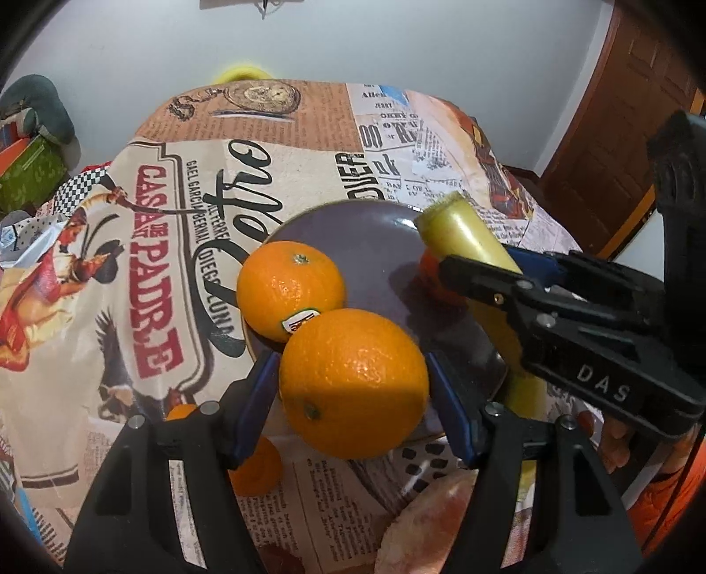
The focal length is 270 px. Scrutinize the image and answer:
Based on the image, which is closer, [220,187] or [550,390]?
[550,390]

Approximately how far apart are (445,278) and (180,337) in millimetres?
165

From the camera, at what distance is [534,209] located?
1.077ft

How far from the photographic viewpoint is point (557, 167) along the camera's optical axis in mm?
1481

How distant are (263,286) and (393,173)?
26.4 cm

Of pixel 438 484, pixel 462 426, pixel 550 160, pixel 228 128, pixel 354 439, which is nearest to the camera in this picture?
pixel 462 426

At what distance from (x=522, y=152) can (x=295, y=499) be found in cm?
222.6

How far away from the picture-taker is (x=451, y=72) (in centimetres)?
99.3

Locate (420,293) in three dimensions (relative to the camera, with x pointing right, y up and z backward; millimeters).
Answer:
(51, -7, -203)

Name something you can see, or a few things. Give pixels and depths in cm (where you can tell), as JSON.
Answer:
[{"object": "purple plate", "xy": [353, 229], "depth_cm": 22.2}, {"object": "newspaper-print cloth", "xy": [145, 265], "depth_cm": 17.3}, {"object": "pinkish fruit", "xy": [424, 530]}, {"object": "brown door", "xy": [617, 133]}]

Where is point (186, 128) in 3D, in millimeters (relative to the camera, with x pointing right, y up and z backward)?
(-227, 213, -271)

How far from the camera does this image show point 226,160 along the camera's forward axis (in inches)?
10.85

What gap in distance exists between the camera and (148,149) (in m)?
0.236

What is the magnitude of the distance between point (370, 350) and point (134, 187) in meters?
0.298

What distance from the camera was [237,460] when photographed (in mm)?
60

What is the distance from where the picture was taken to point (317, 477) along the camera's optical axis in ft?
0.403

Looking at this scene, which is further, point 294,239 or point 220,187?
point 220,187

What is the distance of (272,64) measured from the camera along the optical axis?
807 mm
